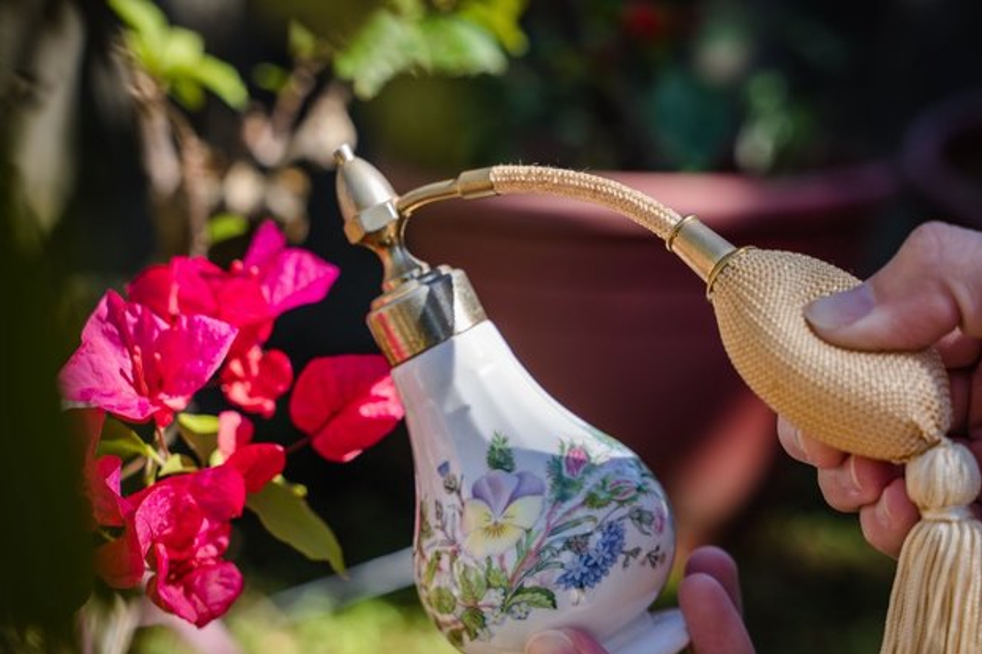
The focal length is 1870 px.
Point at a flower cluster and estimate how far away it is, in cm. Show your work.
Position in the image: (220, 451)
Edge pixels: (134, 586), (280, 233)
Apparent size = √((280 − 134)² + (586 − 233)²) = 382 px
Physical size ≈ 9.2 cm
Depth = focal length × physical size ÷ apparent size = 1870 × 9.2 ÷ 382 = 45.0 cm
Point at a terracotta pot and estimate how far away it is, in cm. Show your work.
Position in the image: (646, 311)
Edge pixels: (414, 250), (859, 264)
Apparent size = √((859 − 414)² + (264 − 250)²) = 445 px
Physical size ≈ 23.6 cm
Depth = focal length × physical size ÷ apparent size = 1870 × 23.6 ÷ 445 = 99.2 cm
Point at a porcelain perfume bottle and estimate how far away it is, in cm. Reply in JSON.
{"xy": [507, 476], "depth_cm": 48.7}
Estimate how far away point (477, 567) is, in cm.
48.8
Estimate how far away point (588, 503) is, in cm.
48.9
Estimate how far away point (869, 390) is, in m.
0.433
